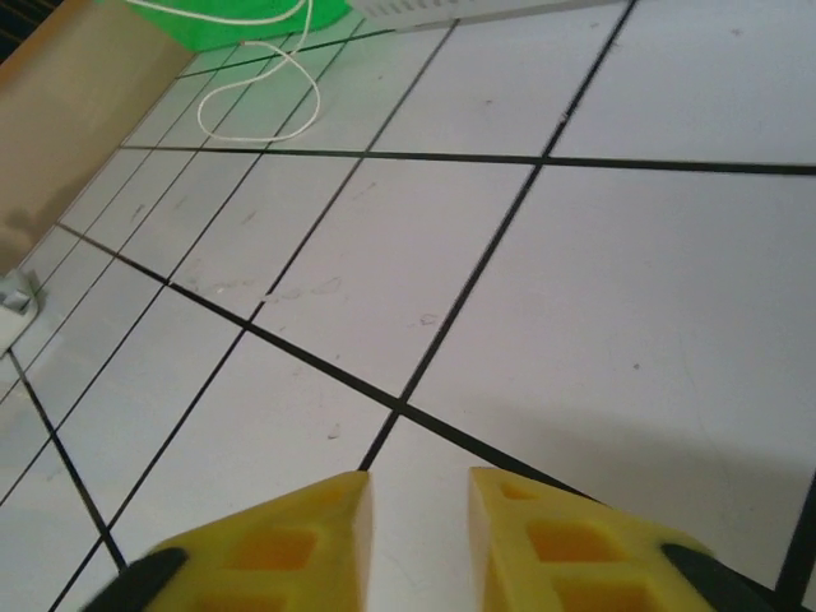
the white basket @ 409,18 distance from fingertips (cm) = 26.6
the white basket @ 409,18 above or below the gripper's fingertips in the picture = above
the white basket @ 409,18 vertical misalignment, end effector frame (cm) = up: 9.4
